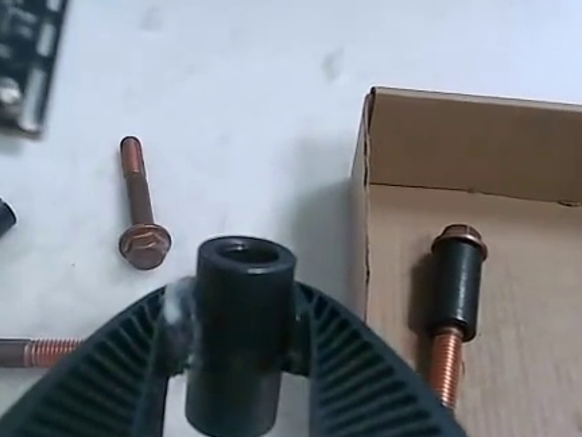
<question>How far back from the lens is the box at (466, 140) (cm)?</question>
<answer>24.9 centimetres</answer>
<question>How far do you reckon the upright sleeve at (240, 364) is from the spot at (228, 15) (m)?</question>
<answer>0.309 metres</answer>
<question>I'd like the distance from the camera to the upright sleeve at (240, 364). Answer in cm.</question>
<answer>12.0 centimetres</answer>
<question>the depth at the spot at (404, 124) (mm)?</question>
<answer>246 millimetres</answer>
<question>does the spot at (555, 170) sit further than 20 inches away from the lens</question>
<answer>No</answer>
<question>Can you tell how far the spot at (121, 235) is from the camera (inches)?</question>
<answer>10.2 inches</answer>
